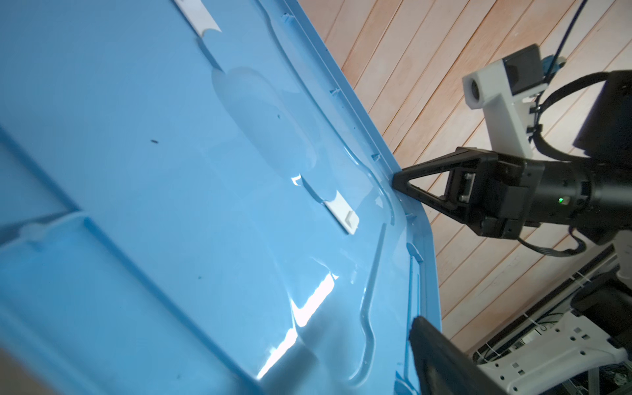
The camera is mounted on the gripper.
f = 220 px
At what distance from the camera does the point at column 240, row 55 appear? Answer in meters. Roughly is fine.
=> 0.12m
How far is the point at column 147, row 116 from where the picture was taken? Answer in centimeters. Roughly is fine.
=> 7cm
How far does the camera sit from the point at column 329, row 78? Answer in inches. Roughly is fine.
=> 8in
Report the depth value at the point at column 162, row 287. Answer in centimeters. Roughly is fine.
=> 6cm
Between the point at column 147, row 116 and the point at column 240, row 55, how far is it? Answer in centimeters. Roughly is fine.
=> 7cm
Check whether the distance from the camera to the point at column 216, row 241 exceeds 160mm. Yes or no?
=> no
